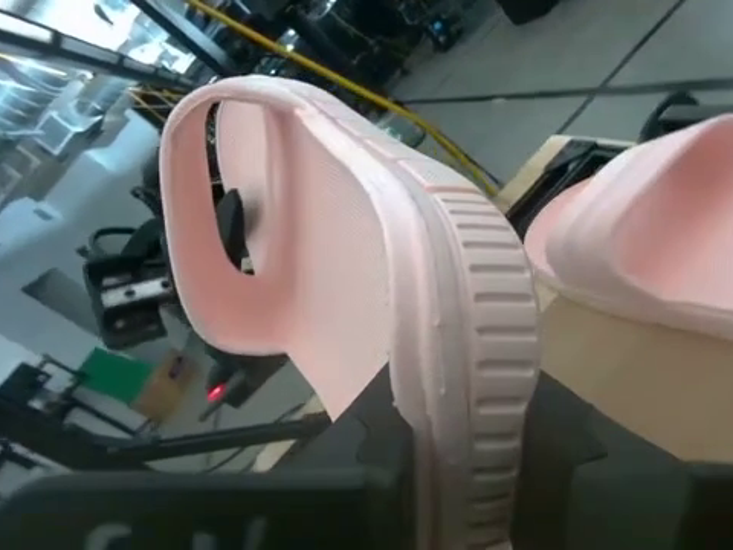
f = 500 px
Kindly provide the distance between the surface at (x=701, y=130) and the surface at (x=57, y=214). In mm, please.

5647 millimeters

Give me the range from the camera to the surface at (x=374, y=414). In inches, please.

3 inches

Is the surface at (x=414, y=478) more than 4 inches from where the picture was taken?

no

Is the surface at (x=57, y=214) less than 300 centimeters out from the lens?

no

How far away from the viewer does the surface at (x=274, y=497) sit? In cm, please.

4 centimeters

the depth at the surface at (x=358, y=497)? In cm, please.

3 centimeters

